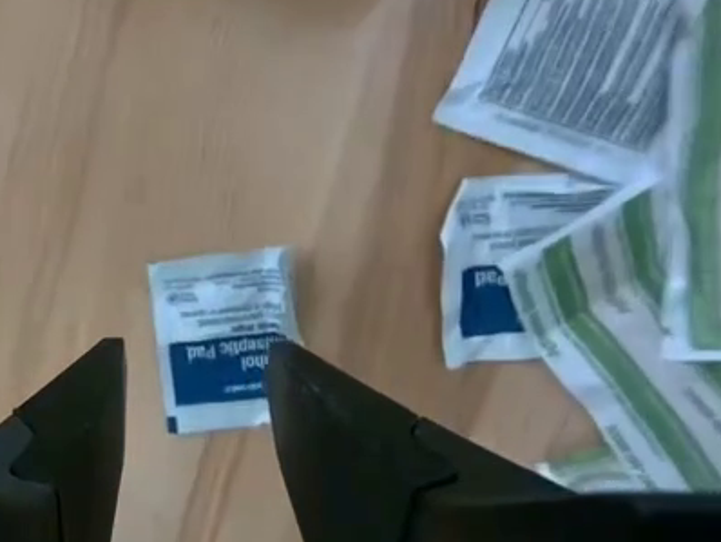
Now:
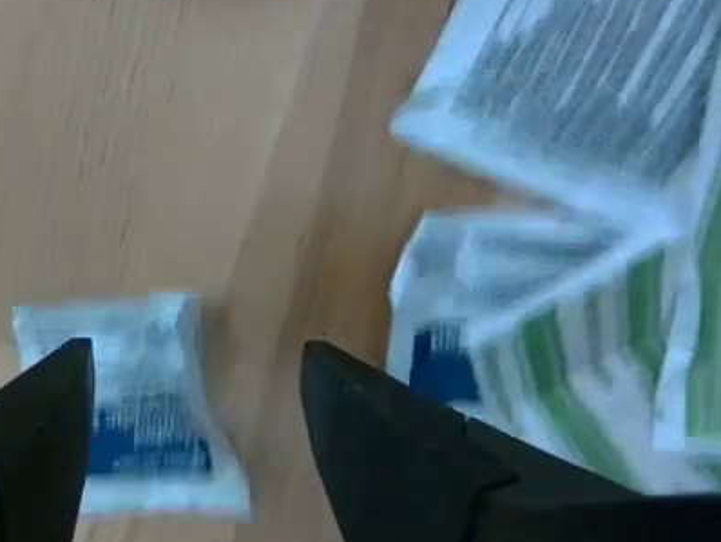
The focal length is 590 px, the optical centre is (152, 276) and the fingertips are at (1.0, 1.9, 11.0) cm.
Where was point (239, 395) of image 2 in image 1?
[324, 329]
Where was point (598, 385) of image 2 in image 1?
[613, 310]
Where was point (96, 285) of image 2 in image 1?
[213, 243]
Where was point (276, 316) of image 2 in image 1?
[352, 263]
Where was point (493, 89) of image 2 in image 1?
[509, 85]
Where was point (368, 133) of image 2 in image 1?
[415, 123]
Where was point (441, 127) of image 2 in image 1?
[472, 116]
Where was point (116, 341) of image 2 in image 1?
[227, 288]
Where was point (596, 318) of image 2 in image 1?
[605, 253]
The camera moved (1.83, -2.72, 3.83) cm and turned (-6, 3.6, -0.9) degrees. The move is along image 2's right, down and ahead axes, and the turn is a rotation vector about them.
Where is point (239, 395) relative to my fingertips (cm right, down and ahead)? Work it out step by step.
Match in image 1: (324, 329)
Lens distortion: small
Without the rotation = (324, 329) rotated by (6, -3.6, 0.9) degrees = (283, 269)
Disparity in y = 269 − 395 = -126 px
Pixels from centre = 269 − 276 = -7 px
Depth = (focal length × move down − pixels from centre × move ahead) ÷ disparity = (590 × (-2.72) − (-7) × 3.83) ÷ (-126) = (-1604.8 − (-26.81)) ÷ (-126) = -1577.99 ÷ (-126) = 12.5 cm
Right of the camera = (x − centre x) × depth ÷ focal length = (239 − 152) × 12.5 ÷ 590 = 1.8 cm
Down from the camera = (y − centre y) × depth ÷ focal length = (395 − 276) × 12.5 ÷ 590 = 2.5 cm
Offset = (right, down, depth) − fingertips = (1.8, 2.5, 12.5) − (1.0, 1.9, 11.0) = (0.8, 0.6, 1.5) cm
Between the fingers? maybe
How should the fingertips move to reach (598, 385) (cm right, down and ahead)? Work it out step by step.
Match in image 1: (613, 310)
Lens distortion: small
Without the rotation = (613, 310) rotated by (6, -3.6, 0.9) degrees = (555, 255)
Disparity in y = 255 − 385 = -130 px
Pixels from centre = 255 − 276 = -21 px
Depth = (focal length × move down − pixels from centre × move ahead) ÷ disparity = (590 × (-2.72) − (-21) × 3.83) ÷ (-130) = (-1604.8 − (-80.43)) ÷ (-130) = -1524.37 ÷ (-130) = 11.7 cm
Right of the camera ≈ 9.0 cm
Down from the camera ≈ 2.2 cm
Offset = (right, down, depth) − fingertips = (9.0, 2.2, 11.7) − (1.0, 1.9, 11.0) = (8.0, 0.3, 0.7) cm
Between the fingers? no
